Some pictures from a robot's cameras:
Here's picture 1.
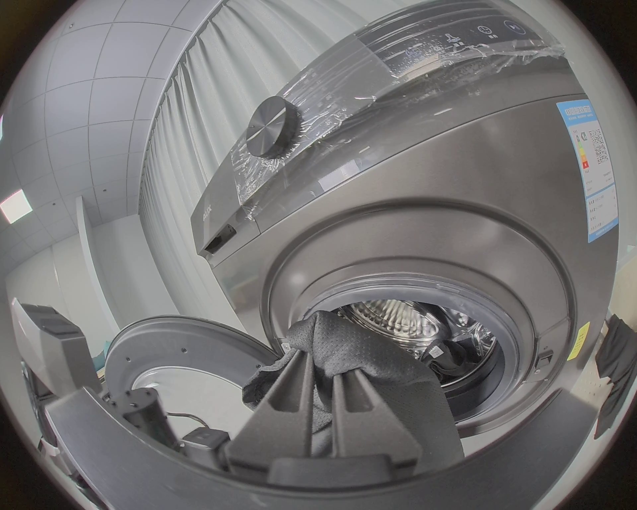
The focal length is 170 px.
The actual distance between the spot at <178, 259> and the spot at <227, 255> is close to 88.1 in.
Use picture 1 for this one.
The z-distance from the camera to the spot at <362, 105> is 3.9 in.
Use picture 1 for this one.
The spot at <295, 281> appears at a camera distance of 8.8 in.
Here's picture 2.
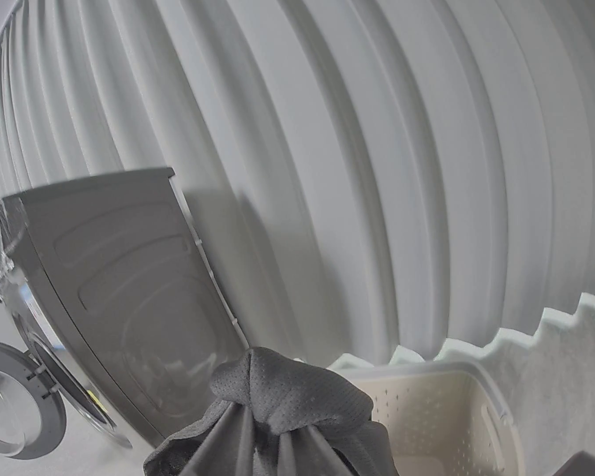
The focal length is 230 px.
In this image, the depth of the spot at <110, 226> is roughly 13.3 in.
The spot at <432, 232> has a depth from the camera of 23.4 in.
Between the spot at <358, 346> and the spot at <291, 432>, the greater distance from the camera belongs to the spot at <358, 346>.
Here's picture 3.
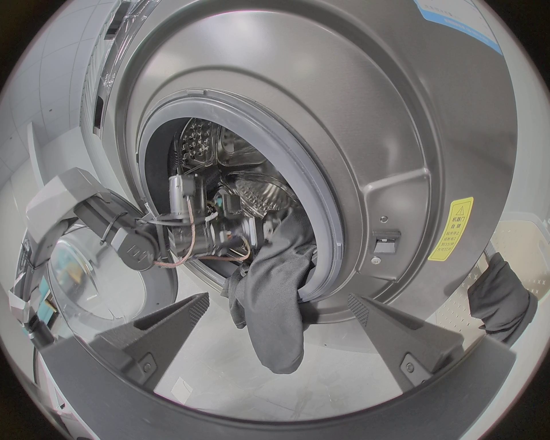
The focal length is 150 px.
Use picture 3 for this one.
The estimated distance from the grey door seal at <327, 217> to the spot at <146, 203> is 13.6 in.
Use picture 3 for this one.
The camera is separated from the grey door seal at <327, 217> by 4.2 in.
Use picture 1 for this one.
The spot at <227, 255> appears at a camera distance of 10.6 in.
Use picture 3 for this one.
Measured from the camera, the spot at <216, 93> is 3.1 in away.
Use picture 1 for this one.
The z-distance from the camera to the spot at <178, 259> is 71.3 in.
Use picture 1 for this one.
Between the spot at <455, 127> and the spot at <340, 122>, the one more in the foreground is the spot at <455, 127>.
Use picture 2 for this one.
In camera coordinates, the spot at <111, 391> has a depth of 9.4 in.
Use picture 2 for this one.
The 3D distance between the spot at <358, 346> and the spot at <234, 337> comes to 19.0 in.
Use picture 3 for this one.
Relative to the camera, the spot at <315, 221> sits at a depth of 4.5 in.
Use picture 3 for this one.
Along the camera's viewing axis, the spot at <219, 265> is 12.7 in out.
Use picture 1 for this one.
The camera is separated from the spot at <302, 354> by 3.0 in.
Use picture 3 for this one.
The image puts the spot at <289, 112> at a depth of 3.0 in.
